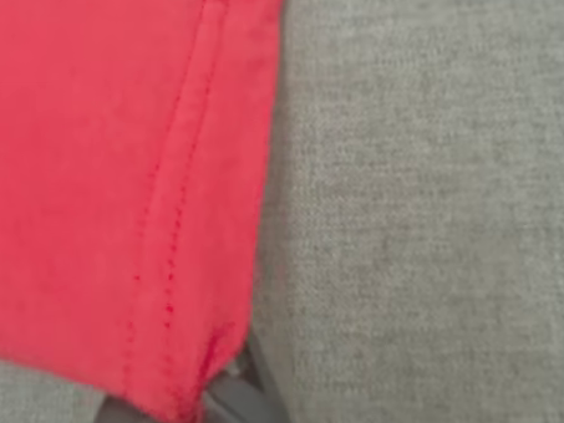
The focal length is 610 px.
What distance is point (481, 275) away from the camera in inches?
4.55

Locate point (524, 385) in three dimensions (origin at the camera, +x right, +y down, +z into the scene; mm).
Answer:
(42, 30, 107)

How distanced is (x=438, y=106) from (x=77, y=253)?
82mm

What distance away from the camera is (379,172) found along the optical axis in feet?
0.417

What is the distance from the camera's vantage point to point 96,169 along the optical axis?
136mm

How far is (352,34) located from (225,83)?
30 mm

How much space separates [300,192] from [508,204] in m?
0.040

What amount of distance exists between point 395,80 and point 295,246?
1.69 inches

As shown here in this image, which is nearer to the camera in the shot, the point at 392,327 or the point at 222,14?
the point at 392,327

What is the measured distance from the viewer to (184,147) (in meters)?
0.132

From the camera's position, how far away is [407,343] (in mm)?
112

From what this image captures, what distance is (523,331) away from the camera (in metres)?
0.110

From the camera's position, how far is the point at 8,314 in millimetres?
125

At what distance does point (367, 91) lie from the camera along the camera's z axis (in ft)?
0.444

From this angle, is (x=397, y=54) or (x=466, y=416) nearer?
(x=466, y=416)

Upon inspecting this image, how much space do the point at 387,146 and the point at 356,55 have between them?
0.94 inches

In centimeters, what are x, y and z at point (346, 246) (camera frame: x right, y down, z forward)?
(1.3, 0.7, 12.1)

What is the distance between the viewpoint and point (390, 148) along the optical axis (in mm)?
129

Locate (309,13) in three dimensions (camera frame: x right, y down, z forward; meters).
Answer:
(0.006, -0.046, 0.147)

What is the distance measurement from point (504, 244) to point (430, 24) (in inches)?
2.10
